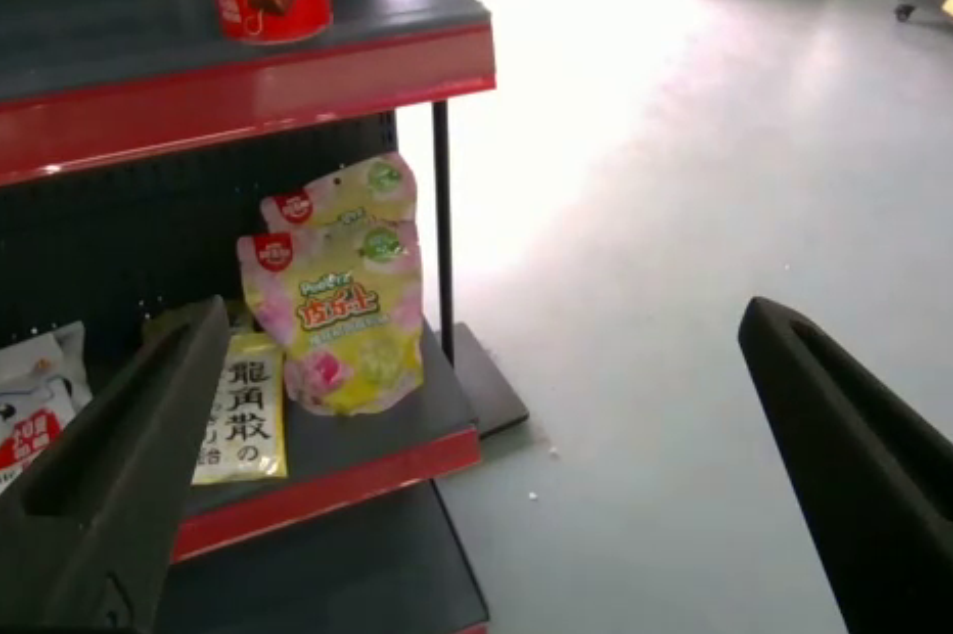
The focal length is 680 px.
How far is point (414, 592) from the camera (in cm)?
102.0
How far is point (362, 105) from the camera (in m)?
0.40
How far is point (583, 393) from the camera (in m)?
1.42
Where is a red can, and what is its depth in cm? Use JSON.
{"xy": [279, 15], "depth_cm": 37.3}
